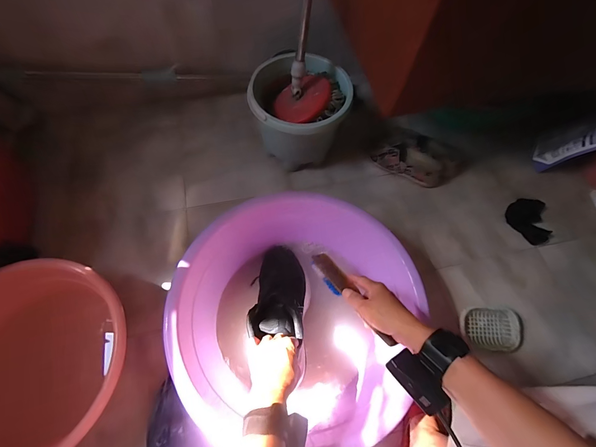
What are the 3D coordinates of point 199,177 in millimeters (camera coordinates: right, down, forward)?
(-274, -129, 798)

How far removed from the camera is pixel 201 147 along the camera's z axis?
84.3cm

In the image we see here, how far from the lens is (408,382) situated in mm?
339

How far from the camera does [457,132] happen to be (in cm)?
92.6

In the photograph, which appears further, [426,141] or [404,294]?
[426,141]

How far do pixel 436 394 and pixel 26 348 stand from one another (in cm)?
78.5

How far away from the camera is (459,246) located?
751mm

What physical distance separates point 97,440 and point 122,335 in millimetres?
220

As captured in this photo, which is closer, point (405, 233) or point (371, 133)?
point (405, 233)

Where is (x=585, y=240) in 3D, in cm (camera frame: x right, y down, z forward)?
(76.7, 4.6, 76.5)

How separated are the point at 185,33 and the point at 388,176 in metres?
0.664

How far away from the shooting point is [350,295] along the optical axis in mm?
466

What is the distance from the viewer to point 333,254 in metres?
0.668

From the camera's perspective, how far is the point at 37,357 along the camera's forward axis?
618 mm

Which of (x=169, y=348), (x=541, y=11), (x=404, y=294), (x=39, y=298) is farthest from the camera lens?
(x=541, y=11)

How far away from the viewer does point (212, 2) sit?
725 millimetres

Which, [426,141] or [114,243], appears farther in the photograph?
[426,141]

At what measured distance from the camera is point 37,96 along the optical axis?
0.779 meters

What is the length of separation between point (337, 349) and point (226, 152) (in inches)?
22.92

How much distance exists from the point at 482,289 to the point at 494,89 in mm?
567

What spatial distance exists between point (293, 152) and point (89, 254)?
55.8cm

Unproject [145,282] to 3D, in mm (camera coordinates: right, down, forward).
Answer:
(-347, 136, 654)

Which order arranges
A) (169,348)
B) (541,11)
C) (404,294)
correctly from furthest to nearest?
(541,11), (404,294), (169,348)
